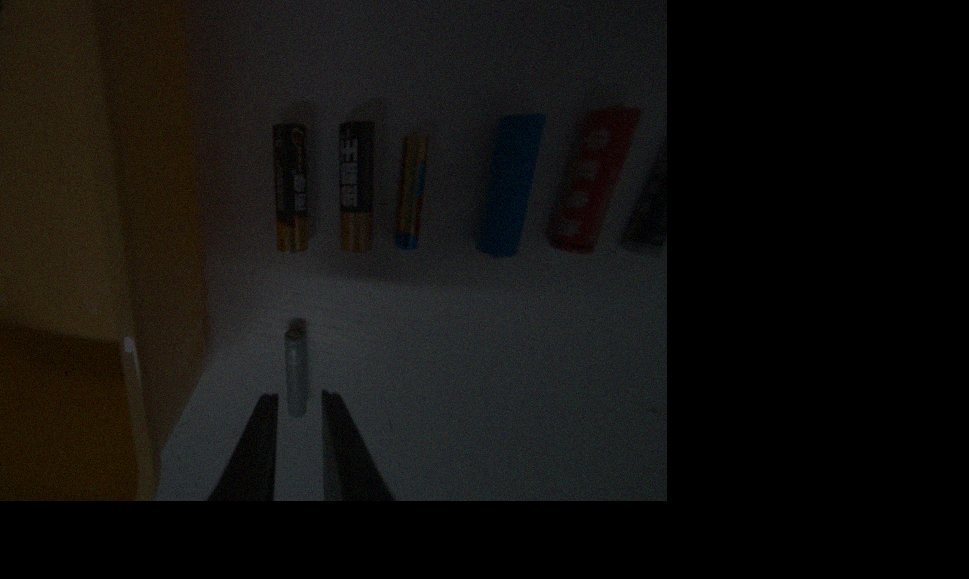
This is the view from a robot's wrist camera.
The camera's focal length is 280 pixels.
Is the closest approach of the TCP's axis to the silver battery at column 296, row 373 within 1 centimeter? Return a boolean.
false
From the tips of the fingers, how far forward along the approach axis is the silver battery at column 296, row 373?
3.6 centimeters
